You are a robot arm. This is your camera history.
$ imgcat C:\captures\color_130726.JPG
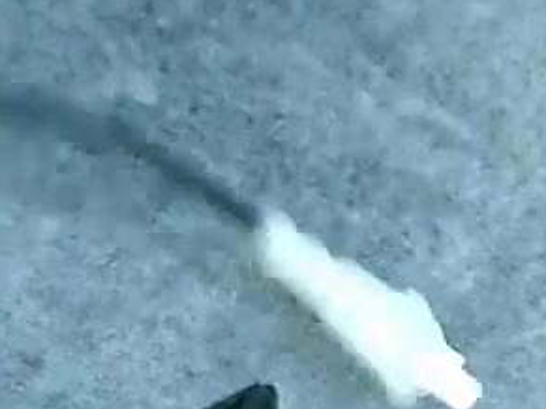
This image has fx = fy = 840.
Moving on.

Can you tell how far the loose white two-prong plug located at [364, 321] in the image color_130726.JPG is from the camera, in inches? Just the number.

6.4

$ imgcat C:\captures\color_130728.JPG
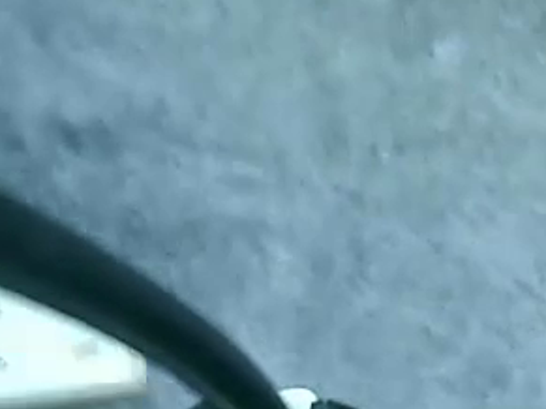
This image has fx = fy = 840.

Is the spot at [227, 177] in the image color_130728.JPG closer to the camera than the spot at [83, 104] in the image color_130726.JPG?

no

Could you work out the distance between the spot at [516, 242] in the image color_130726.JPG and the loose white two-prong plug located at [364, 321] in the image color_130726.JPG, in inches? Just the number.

1.3

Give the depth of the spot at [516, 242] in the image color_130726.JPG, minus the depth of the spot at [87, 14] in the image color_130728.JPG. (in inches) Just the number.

-2.6

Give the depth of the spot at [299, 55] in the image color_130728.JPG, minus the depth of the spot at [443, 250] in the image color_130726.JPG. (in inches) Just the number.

2.2

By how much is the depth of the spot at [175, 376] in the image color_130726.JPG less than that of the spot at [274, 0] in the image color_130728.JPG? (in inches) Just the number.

2.0

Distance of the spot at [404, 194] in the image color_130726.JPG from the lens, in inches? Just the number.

6.3

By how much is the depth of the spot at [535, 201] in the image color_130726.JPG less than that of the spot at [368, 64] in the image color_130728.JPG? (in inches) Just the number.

2.3

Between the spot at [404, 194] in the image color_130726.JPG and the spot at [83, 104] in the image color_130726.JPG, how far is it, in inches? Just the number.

2.4

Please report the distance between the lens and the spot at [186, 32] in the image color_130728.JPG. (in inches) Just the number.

8.7

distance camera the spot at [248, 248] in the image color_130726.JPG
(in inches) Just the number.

6.4

